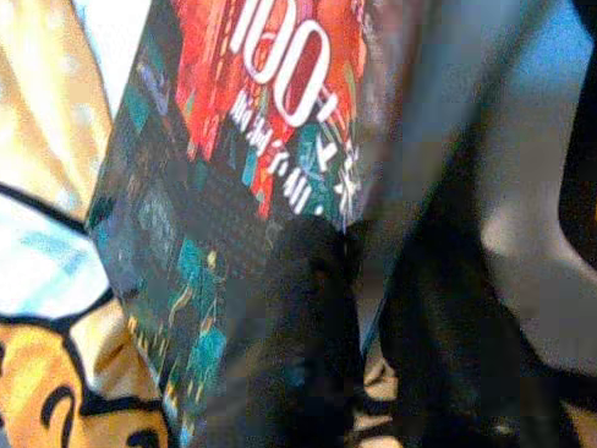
Q1. What's the distance to the spot at pixel <332, 96> from the camera position?
A1. 0.097 m.

Q2. Tell me the distance between the camera and the spot at pixel <148, 391>.
A2. 0.220 m.

Q3. What's the range from the camera to the spot at pixel <108, 140>?
A3. 0.226 m.

